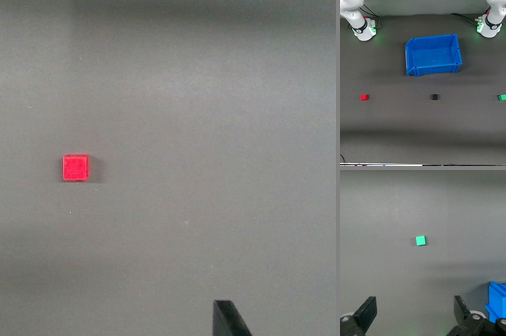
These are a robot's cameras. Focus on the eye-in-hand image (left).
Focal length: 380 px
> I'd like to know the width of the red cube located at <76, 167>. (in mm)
40 mm
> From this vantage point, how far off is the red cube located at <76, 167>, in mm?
572 mm
